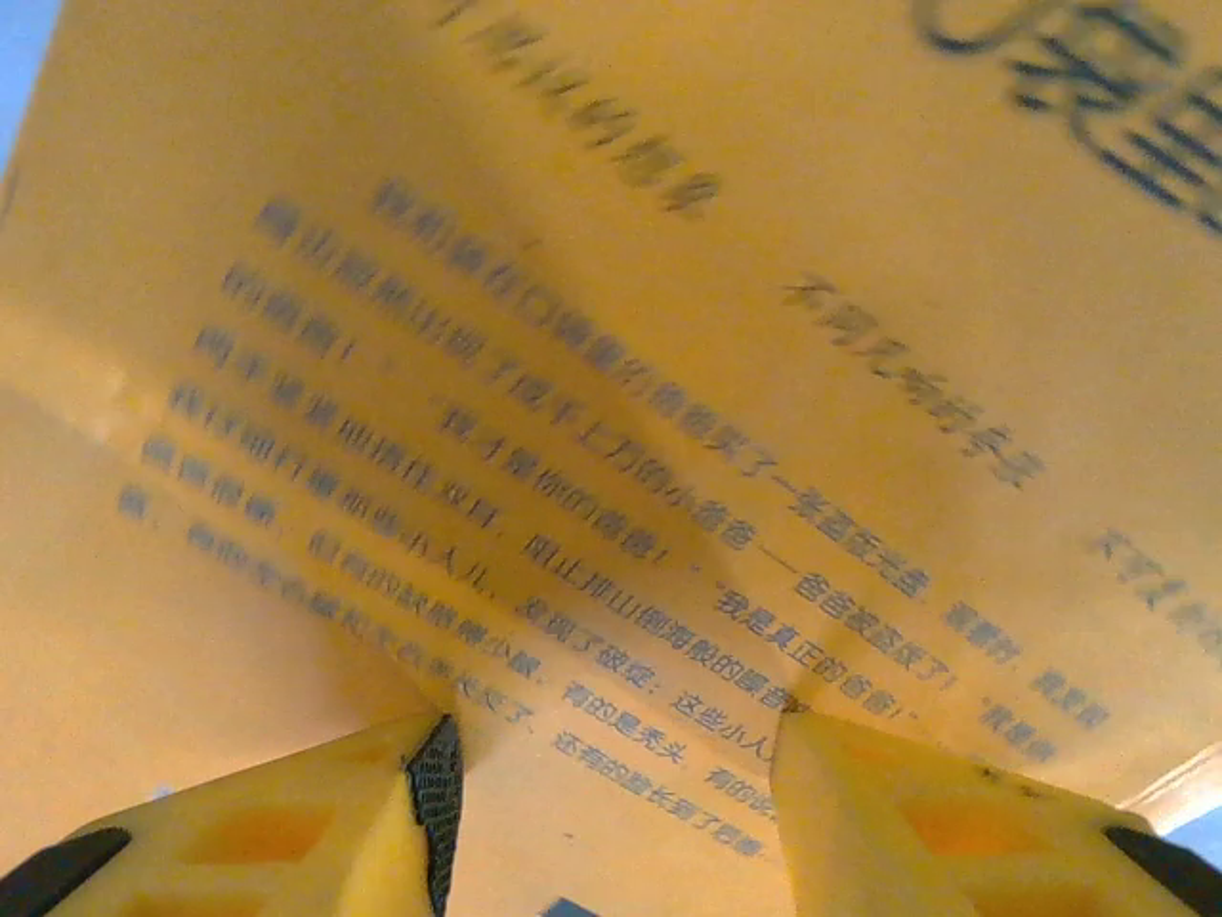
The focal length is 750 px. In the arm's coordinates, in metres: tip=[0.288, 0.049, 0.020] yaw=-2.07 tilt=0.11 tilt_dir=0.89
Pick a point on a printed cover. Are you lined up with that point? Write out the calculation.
Printed cover: pixel (631, 344)
Spot straight below the gripper: (625, 715)
Offset right in the picture: about 0.001 m
Offset up in the picture: about 0.050 m
Picture right, in the arm's axes = (cos(yaw), sin(yaw)) = (cos(-2.07), sin(-2.07)) = (-0.479, -0.878)
Picture up, in the arm's axes = (-sin(yaw), cos(yaw)) = (0.878, -0.479)
Move = offset right * picture right + offset up * picture up = 0.001 * (-0.479, -0.878) + 0.050 * (0.878, -0.479) = (0.043, -0.025) m
New position = tip + move = (0.288, 0.049) + (0.043, -0.025) = (0.331, 0.024) m
Distance to move = sqrt(0.043^2 + (-0.025)^2) = 0.050 m
Lined up (within 0.02 m)? 0.050 >= 0.02, so no
